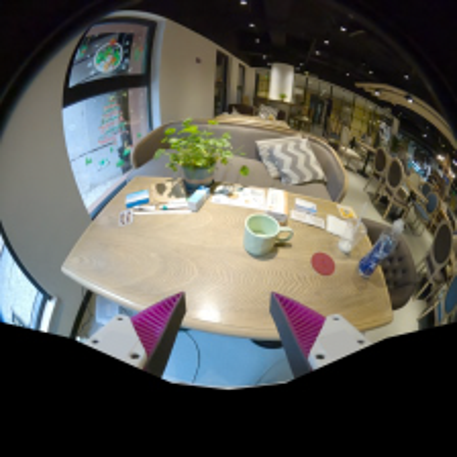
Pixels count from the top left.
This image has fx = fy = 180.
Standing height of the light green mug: 0.080 metres
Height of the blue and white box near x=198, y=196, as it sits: 0.040 metres
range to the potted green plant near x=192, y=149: 0.625 metres
